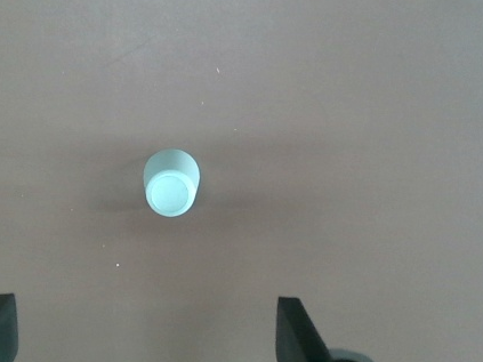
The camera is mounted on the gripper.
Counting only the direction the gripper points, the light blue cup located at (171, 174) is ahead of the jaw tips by 13.3 in.
